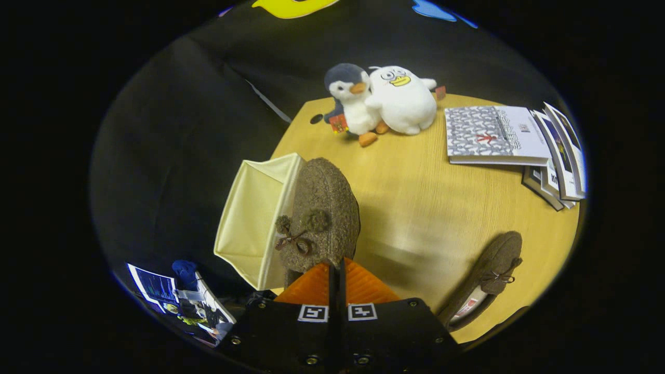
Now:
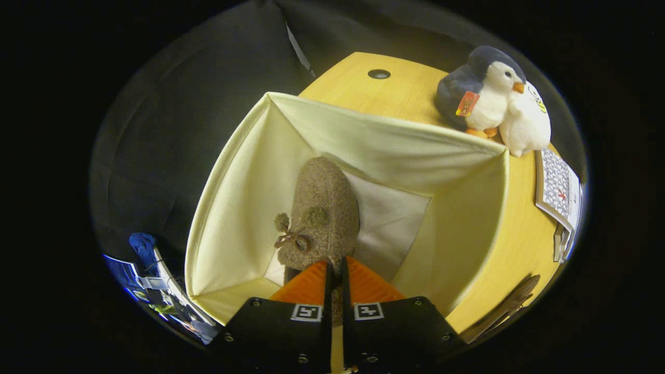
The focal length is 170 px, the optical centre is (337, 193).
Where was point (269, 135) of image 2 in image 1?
[248, 176]
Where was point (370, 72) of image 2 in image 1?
[311, 120]
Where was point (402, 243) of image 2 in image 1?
hidden
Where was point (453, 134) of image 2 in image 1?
[281, 158]
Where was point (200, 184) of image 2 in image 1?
hidden
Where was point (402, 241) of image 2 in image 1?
hidden
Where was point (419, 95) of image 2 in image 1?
hidden
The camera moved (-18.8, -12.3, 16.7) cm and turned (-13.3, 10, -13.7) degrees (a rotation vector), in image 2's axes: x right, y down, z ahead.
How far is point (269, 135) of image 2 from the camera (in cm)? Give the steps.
Match in image 1: (248, 176)
Lens distortion: too large to triangulate
Estimated depth ≈ 13.9 cm
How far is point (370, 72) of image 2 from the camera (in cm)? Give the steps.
Match in image 1: (311, 120)
Lens distortion: too large to triangulate
Estimated depth ≈ 32.7 cm
